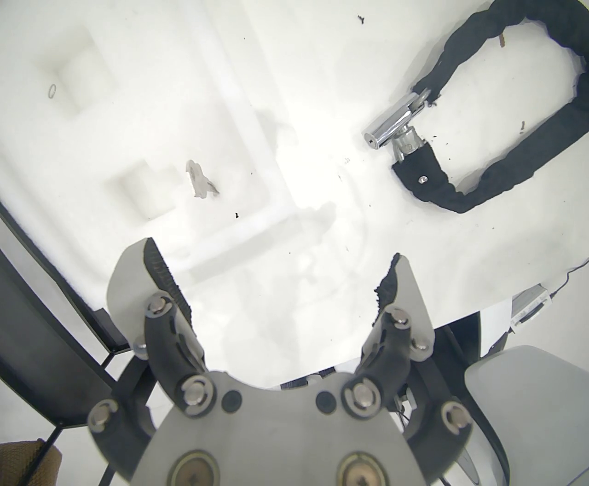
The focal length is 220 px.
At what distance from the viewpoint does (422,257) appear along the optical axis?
0.780 feet

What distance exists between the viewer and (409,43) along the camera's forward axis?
16.5 centimetres

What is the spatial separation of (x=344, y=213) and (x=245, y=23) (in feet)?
0.57

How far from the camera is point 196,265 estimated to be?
186mm

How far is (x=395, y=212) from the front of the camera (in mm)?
217

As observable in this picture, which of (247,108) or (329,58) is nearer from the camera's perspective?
(247,108)

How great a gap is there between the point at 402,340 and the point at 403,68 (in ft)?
0.70

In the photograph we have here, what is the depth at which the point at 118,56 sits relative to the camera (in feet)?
0.42

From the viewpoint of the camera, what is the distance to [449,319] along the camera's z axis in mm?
275

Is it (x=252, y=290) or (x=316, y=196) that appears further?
(x=252, y=290)

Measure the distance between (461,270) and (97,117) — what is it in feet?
1.22

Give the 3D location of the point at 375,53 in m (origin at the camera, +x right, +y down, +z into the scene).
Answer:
(0.076, -0.155, 0.167)

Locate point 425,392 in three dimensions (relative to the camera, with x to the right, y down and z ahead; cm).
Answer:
(4.9, 5.0, 7.1)

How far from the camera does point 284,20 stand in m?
0.16

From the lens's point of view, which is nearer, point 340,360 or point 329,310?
point 329,310

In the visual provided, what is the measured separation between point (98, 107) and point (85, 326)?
1.21 m

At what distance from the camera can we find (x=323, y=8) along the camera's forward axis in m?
0.15
